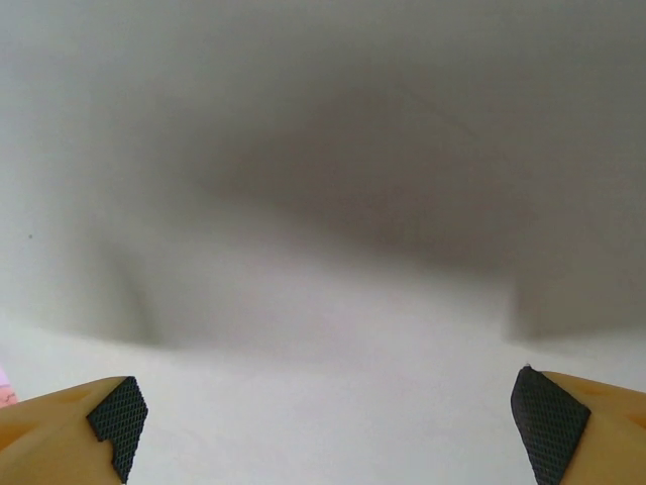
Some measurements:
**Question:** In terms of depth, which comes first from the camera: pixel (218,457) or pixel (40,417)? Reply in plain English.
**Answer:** Pixel (40,417) is the nearer one.

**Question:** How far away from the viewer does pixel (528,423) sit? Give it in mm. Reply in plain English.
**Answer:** Close to 89 mm.

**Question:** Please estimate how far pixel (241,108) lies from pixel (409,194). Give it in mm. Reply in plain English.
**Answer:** Around 40 mm.

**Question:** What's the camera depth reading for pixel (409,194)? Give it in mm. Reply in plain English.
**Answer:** Depth: 88 mm.

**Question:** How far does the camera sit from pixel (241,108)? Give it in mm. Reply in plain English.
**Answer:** About 80 mm from the camera.

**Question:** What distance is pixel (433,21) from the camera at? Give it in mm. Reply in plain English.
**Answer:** Somewhere near 73 mm.

